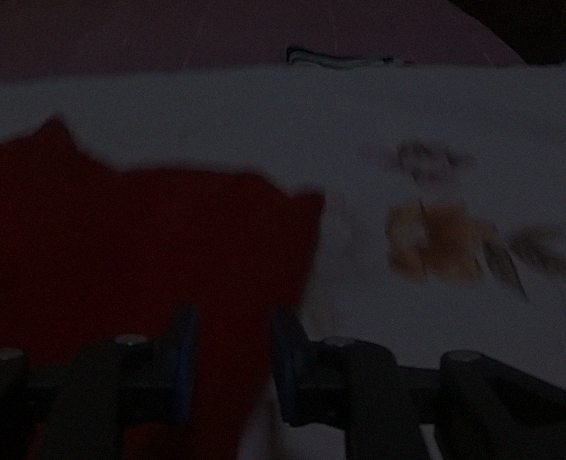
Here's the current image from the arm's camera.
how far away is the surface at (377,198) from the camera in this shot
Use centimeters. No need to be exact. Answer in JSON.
{"estimate_cm": 27}
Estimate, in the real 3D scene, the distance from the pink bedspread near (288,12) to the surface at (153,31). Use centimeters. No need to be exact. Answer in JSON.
{"estimate_cm": 33}
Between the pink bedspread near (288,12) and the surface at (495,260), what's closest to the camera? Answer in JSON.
{"estimate": "surface at (495,260)"}
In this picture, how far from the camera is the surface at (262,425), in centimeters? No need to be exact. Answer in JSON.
{"estimate_cm": 17}
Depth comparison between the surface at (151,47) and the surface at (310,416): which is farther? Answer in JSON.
{"estimate": "surface at (151,47)"}
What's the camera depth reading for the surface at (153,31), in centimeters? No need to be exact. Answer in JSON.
{"estimate_cm": 121}
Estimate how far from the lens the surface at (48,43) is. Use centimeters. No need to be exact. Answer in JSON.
{"estimate_cm": 141}
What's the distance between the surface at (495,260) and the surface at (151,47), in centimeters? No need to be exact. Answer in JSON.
{"estimate_cm": 104}
